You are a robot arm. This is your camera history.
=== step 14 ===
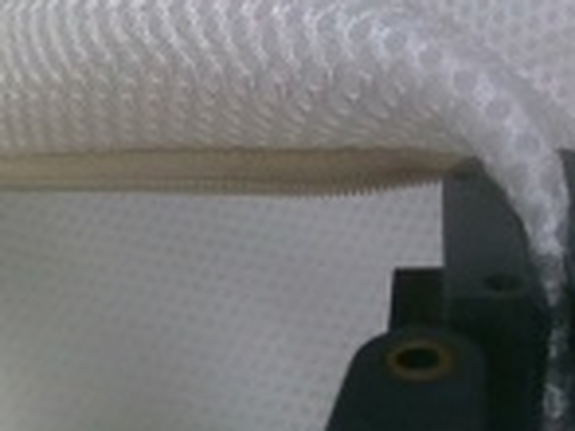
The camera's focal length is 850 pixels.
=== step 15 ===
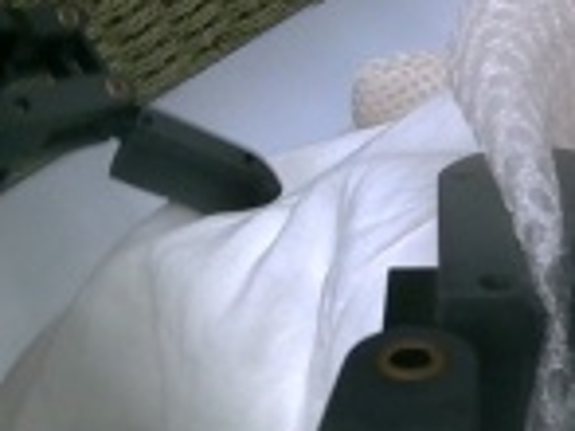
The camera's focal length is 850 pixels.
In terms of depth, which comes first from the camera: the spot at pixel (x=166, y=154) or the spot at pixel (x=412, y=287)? The spot at pixel (x=412, y=287).
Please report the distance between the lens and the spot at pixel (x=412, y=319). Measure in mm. 85 mm.
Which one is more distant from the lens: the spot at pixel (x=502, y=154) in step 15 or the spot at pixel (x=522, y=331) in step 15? The spot at pixel (x=502, y=154) in step 15.
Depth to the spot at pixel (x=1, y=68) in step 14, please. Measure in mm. 137 mm.
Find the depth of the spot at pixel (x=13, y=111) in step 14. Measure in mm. 141 mm.
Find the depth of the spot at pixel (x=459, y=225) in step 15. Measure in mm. 90 mm.
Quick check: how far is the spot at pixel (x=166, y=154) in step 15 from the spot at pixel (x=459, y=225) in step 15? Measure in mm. 144 mm.
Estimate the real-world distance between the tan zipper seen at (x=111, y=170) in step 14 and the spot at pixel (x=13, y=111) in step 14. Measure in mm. 17 mm.
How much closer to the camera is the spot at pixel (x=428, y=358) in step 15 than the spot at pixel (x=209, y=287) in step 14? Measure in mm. 143 mm.
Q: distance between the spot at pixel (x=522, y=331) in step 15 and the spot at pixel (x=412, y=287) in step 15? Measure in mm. 15 mm.
